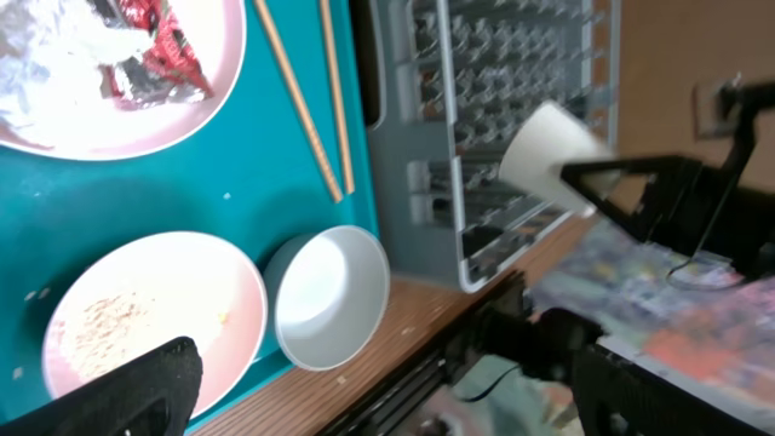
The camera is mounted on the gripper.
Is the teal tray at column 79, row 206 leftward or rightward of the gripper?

Hmm, left.

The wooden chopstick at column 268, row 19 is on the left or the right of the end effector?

My answer: left.

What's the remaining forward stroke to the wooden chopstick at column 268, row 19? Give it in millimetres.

Still 266 millimetres.

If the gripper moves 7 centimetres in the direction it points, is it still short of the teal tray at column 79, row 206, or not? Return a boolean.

true

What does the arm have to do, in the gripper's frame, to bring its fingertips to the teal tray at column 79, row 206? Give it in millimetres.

Move the gripper 184 millimetres left, 23 millimetres down and 140 millimetres forward.

